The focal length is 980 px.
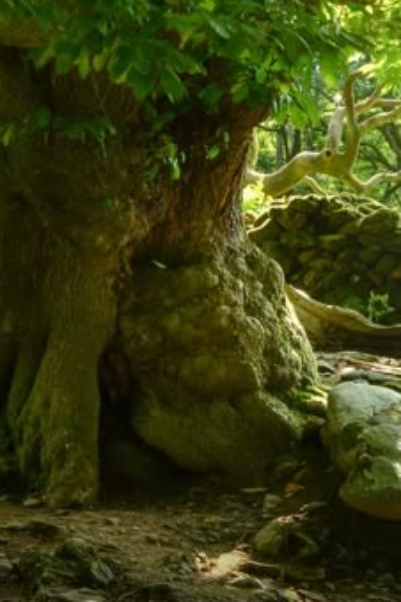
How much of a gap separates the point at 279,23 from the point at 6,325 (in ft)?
12.0

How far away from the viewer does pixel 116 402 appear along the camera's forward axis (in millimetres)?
6681

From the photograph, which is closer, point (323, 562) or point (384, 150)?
point (323, 562)

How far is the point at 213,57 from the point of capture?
592 cm

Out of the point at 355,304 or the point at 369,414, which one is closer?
the point at 369,414

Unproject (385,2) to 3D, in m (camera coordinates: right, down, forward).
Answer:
(1.94, -3.11, 10.04)

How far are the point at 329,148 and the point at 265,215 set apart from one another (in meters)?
1.26

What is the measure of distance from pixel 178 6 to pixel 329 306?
717cm

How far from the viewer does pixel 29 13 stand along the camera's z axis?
3.49m

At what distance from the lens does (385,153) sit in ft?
98.8

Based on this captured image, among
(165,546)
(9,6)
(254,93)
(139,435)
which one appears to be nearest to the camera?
(9,6)

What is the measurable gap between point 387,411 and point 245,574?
1577mm

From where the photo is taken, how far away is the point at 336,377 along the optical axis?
8.05 m

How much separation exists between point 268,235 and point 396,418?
653 centimetres

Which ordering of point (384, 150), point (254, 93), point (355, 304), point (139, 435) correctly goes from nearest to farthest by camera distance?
point (254, 93), point (139, 435), point (355, 304), point (384, 150)

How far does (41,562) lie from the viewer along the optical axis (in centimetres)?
468

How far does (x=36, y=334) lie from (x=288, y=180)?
7.08 m

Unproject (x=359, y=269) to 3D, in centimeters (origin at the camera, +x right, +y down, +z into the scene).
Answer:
(191, -39, 1177)

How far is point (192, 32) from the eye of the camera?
3.43 metres

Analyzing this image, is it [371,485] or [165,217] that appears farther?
[165,217]

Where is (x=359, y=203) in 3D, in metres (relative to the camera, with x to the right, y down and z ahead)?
(2.05, -1.26, 12.60)

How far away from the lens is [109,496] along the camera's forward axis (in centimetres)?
629

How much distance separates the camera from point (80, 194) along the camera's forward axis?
6126 millimetres
